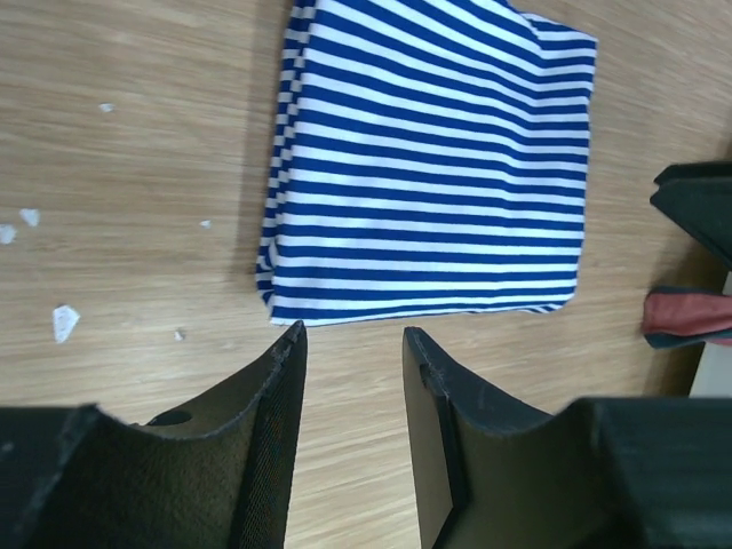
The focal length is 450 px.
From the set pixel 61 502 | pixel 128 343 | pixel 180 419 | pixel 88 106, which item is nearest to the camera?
pixel 61 502

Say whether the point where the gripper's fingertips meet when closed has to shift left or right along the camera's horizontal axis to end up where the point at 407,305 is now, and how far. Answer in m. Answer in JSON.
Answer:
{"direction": "right", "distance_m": 0.024}

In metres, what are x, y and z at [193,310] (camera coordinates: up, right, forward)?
(-0.016, -0.082, 0.213)

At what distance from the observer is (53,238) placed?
0.582 ft

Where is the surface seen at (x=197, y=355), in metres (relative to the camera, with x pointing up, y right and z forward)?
(-0.038, -0.083, 0.220)

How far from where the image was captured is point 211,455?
0.049 m

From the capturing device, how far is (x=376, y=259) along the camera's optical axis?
222 millimetres

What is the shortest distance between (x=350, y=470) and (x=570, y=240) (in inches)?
8.01

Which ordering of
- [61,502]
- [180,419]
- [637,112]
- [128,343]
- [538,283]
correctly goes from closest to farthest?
[61,502] → [180,419] → [128,343] → [538,283] → [637,112]

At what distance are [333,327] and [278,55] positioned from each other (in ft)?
0.464

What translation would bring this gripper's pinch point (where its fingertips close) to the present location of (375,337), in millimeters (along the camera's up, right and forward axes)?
(-19, 9, 124)

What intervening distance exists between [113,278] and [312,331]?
0.102 metres

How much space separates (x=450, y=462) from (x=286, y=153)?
6.35 inches

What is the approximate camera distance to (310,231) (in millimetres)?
203

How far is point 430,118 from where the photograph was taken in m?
0.225

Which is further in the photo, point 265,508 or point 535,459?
point 265,508

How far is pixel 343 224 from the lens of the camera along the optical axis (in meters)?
0.211

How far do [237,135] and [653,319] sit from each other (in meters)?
0.413

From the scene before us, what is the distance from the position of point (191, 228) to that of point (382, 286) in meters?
0.094

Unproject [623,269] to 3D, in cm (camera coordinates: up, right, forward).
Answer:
(0.7, 22.7, 39.4)

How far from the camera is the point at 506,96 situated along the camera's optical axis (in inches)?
9.79

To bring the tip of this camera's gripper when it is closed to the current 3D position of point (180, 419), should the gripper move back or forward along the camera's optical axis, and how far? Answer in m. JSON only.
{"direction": "back", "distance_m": 0.077}

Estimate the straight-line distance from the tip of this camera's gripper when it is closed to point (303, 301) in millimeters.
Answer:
62

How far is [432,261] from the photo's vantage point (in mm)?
238

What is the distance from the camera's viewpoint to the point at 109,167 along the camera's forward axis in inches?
7.12

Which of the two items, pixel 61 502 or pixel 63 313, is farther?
pixel 63 313

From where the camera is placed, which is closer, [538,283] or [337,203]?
[337,203]
